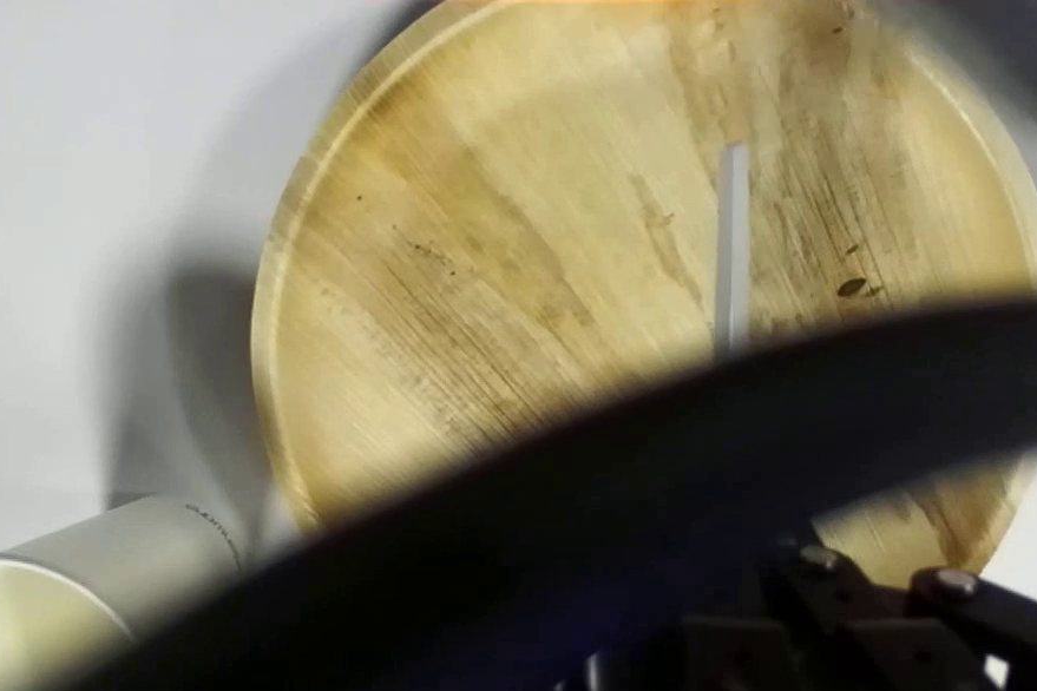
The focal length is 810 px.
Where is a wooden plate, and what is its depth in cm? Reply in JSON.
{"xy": [485, 278], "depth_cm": 27.0}
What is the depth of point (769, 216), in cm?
26.6
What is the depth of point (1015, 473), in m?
0.261
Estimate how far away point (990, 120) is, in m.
0.244
